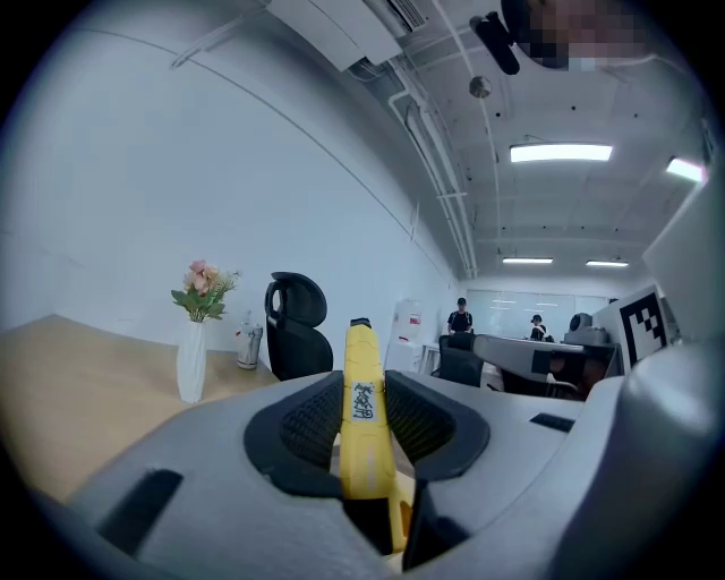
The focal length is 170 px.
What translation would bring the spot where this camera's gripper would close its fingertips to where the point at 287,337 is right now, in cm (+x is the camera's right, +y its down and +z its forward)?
(-27.2, 12.8, 46.0)

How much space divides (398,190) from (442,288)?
2213mm

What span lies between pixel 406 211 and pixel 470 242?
166.5cm

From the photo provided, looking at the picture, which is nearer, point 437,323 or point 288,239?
point 288,239

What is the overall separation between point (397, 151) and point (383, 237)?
4.191 ft

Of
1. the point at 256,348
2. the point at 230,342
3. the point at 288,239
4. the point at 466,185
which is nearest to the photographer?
the point at 256,348

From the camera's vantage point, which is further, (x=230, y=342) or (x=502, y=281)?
(x=502, y=281)

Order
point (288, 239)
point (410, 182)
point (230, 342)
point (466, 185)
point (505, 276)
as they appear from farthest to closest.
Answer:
point (505, 276)
point (466, 185)
point (410, 182)
point (288, 239)
point (230, 342)

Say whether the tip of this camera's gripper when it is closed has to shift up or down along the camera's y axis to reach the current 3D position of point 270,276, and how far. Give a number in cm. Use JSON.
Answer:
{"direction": "up", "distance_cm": 10.3}

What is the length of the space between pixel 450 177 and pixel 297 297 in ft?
6.82

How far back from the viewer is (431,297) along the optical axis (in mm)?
2723

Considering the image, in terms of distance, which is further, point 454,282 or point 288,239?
point 454,282

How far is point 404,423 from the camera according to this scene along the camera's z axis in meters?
0.07

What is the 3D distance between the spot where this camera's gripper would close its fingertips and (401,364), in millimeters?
1693

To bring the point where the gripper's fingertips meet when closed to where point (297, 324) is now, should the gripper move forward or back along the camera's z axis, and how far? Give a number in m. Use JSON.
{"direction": "forward", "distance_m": 0.376}

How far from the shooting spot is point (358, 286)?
1.35 m

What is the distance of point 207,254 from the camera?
58.9 centimetres

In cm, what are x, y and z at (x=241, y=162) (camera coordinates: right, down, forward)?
(-59.6, -62.3, 63.8)

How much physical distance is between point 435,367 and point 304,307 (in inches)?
112.35

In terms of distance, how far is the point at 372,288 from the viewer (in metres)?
1.49

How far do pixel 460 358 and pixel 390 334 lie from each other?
750 mm

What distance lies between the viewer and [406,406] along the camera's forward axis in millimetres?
76

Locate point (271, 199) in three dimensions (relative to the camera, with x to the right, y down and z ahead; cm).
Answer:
(-47.7, -46.2, 79.2)

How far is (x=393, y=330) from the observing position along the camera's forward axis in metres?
1.77

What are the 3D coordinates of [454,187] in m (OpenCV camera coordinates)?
(1.137, -1.203, 1.746)

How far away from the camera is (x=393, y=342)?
1.71 metres

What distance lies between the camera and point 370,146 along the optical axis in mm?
1411
